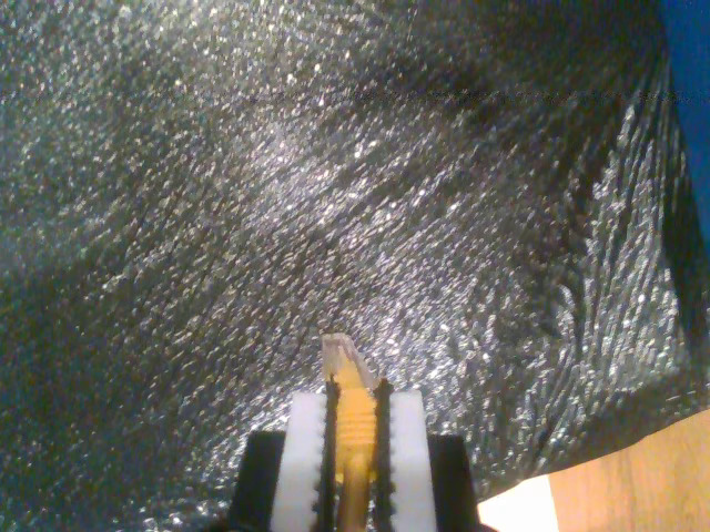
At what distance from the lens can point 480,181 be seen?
32.6 cm

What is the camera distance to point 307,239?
1.040 feet

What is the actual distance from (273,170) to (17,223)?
11.3 centimetres

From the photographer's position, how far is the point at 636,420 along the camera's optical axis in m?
0.355

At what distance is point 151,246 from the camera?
30.6 cm

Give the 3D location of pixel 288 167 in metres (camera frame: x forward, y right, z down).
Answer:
(0.311, -0.034, -0.044)

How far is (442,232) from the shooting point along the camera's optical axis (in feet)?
1.072

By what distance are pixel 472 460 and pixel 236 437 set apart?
0.118 m

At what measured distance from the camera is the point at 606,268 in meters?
0.341

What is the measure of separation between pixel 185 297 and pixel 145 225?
3.7cm

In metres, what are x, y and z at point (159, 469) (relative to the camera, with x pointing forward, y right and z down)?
(0.320, -0.096, 0.097)

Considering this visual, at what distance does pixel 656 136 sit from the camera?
336 mm

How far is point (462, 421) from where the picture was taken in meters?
0.339

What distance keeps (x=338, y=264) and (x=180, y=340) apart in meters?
0.082

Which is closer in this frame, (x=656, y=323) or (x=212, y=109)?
(x=212, y=109)

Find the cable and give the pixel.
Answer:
(354, 427)

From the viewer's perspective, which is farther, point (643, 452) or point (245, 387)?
point (643, 452)
